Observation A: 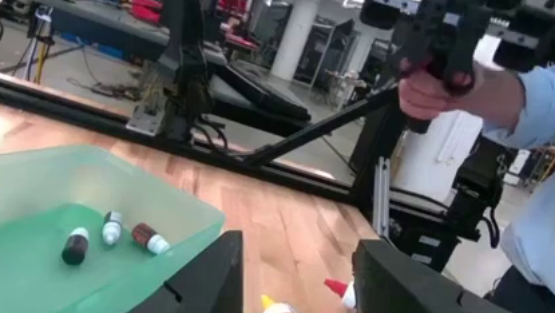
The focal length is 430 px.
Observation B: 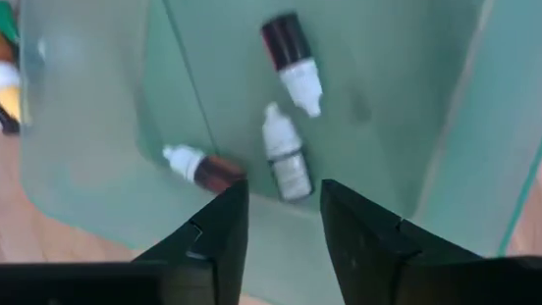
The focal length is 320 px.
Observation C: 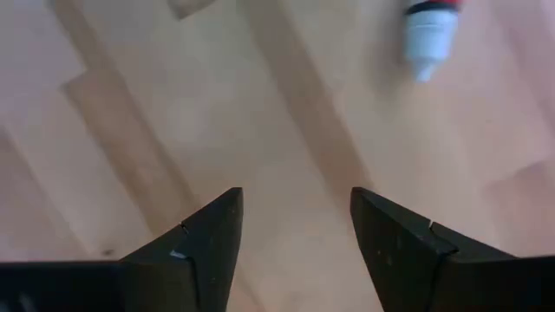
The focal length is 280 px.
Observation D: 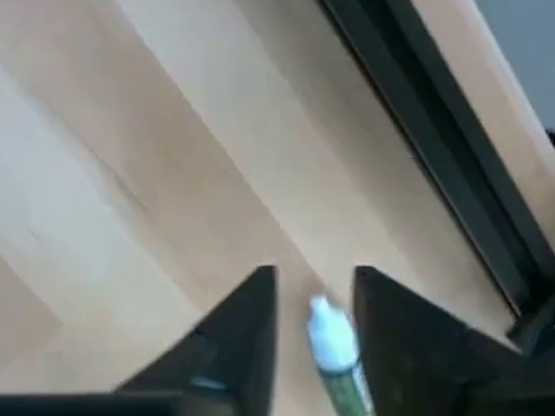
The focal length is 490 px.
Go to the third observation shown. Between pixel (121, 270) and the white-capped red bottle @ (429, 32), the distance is 4.9 in.
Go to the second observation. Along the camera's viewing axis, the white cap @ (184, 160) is 7.2 in out.
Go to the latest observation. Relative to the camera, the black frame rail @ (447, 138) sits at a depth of 6.1 in.
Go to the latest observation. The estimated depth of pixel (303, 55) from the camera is 6.5 in.
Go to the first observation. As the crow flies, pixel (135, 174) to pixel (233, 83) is 16.7 in.
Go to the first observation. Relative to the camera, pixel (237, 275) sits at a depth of 3.3 in.
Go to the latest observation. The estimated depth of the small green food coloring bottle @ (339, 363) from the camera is 7.5 in.
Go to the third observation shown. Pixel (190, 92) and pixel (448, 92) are 4.5 in apart.
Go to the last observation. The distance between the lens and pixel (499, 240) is 6.6 in.
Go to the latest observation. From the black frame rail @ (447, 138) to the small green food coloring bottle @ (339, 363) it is 3.7 in.
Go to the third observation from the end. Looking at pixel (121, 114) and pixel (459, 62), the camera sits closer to pixel (459, 62).
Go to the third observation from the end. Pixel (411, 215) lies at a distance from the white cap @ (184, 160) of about 4.9 in.
